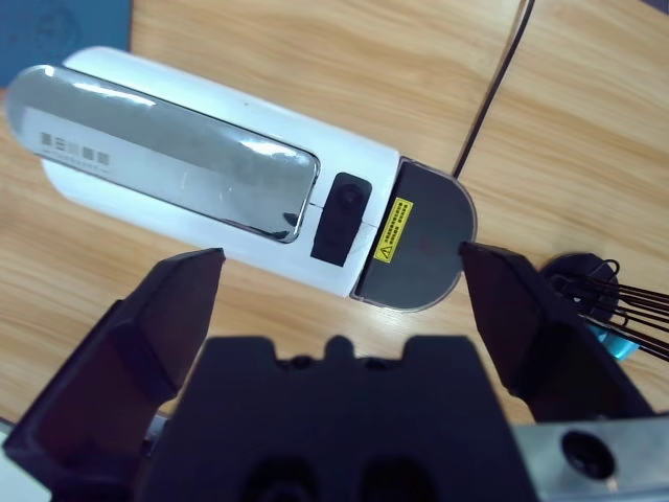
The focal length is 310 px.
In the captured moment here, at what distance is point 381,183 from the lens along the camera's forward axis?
0.162 metres

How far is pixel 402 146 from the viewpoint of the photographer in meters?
0.367

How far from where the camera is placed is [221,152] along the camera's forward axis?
0.158m

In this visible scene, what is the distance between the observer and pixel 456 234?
0.215 m

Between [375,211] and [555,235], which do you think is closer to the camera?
[375,211]

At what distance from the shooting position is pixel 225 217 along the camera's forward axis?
166mm

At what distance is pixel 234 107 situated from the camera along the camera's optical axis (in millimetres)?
165

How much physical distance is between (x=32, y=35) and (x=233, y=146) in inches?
17.09

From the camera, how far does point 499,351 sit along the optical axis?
9.3 cm

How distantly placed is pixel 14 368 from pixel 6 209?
219 millimetres

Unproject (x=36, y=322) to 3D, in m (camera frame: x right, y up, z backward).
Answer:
(-0.409, -0.077, -0.405)

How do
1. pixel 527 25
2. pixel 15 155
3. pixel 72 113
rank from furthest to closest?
pixel 15 155, pixel 527 25, pixel 72 113

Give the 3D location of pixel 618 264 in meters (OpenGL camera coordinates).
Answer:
(0.323, 0.002, -0.359)

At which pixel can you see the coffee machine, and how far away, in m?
[221, 183], 0.160 m

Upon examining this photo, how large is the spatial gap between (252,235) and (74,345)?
408mm

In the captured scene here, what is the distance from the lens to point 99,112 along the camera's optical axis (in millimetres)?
155

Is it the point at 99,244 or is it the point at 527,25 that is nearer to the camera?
the point at 527,25

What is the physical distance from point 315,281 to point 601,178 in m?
0.394
